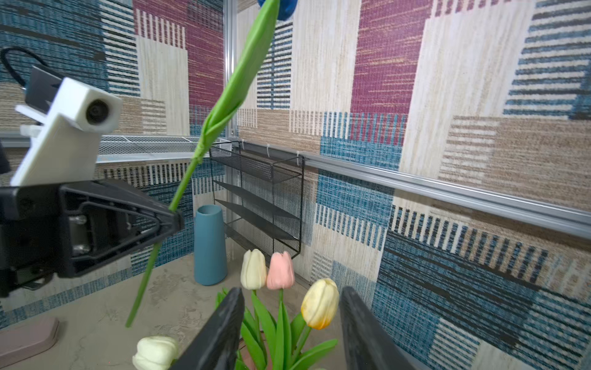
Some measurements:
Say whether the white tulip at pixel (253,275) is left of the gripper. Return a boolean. true
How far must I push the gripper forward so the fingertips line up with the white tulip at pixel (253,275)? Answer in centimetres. 11.5
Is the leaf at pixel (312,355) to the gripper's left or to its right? right
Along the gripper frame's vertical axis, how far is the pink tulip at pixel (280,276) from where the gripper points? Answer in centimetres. down: 12.0
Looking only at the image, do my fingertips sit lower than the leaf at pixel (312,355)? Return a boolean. false
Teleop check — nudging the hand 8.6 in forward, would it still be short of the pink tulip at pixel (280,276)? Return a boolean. false
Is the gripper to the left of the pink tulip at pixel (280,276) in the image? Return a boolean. false
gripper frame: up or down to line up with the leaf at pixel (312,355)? down
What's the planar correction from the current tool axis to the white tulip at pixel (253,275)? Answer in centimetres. left: 4.4, then down: 11.8
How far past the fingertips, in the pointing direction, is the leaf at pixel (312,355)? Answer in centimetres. 6.3
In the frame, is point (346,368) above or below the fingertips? below
